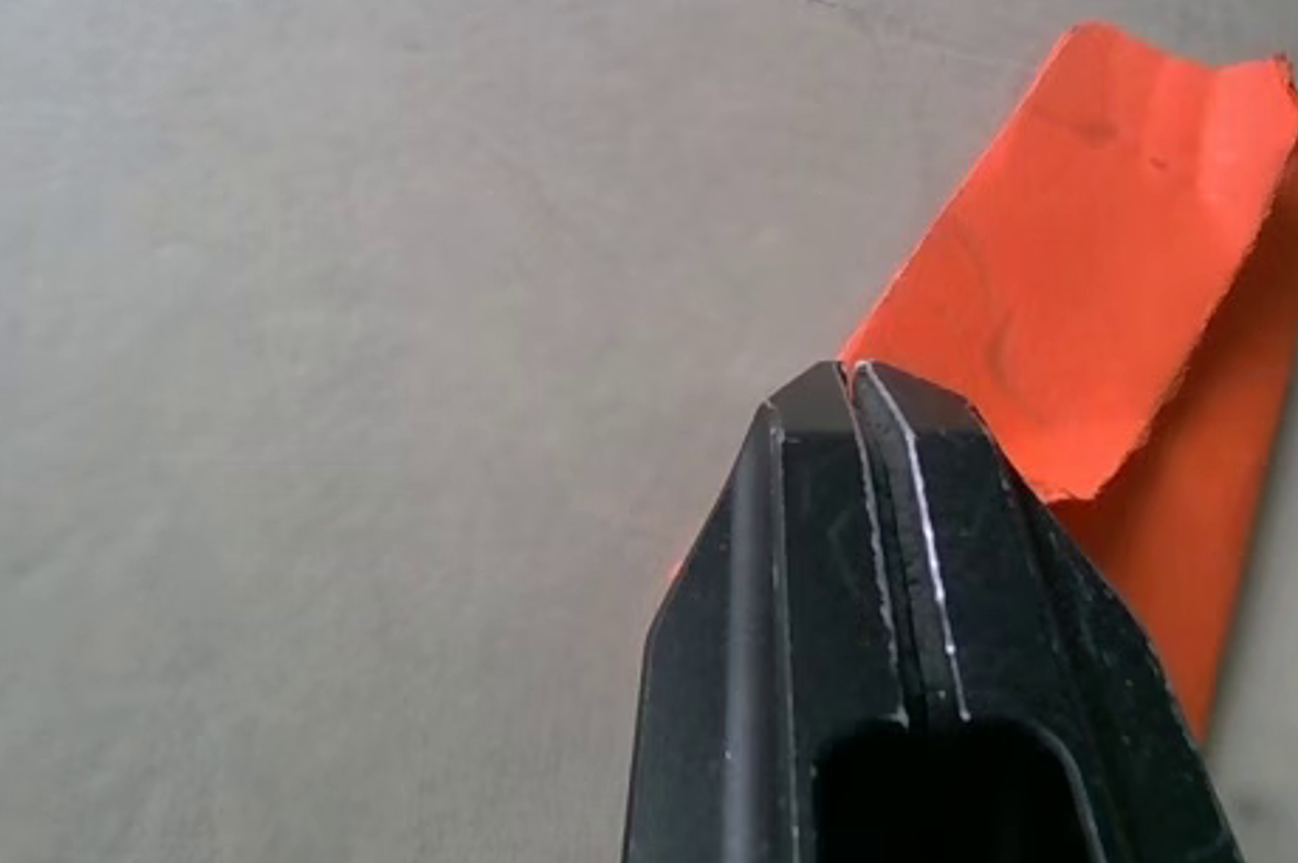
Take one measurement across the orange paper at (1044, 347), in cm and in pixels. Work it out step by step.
True size ≈ 4.6 cm
Edge pixels: (875, 307), (1281, 405)
Size in the image = sqrt((1281 - 875)^2 + (405 - 307)^2) = 418 px
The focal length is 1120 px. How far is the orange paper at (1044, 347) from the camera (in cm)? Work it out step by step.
Distance from the camera = focal length * true size / size in the image = 1120 * 4.6 / 418 = 12.3 cm
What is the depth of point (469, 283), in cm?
11.2
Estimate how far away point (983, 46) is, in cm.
15.0
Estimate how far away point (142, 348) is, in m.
0.101
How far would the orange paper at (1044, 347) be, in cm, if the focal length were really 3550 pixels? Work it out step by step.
Distance from the camera = focal length * true size / size in the image = 3550 * 4.6 / 418 = 39.1 cm
